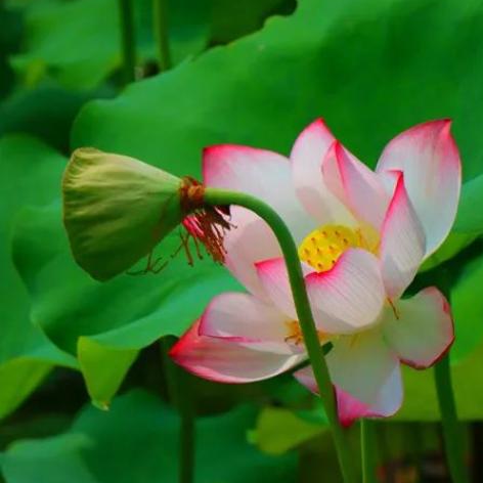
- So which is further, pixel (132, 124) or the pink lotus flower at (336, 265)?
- Pixel (132, 124) lies farther out.
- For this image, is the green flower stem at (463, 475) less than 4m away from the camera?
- Yes
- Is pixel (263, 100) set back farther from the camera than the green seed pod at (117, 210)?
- Yes
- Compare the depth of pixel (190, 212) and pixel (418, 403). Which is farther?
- Farther: pixel (418, 403)
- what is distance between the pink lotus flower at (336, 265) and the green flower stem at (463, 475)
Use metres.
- Estimated: 0.3m.
